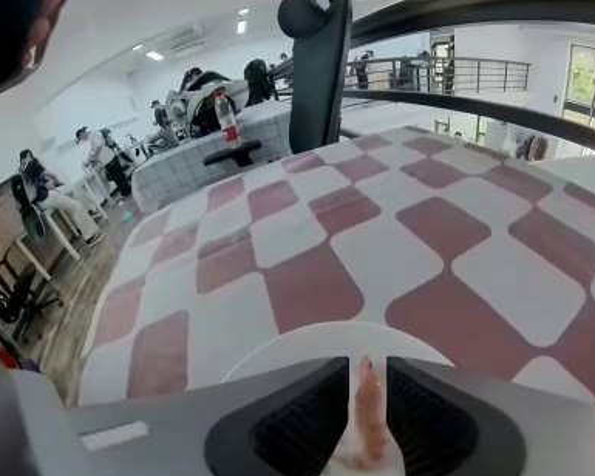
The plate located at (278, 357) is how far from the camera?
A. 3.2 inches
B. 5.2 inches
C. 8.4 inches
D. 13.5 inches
B. 5.2 inches
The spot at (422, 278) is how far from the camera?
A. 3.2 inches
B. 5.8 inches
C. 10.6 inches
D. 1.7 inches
B. 5.8 inches
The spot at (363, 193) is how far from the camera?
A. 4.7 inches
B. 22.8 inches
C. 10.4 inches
C. 10.4 inches
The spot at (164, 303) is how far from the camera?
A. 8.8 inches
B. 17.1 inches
A. 8.8 inches
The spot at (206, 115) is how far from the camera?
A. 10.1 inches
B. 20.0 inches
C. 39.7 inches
C. 39.7 inches
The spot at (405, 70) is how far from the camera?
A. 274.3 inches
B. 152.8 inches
B. 152.8 inches
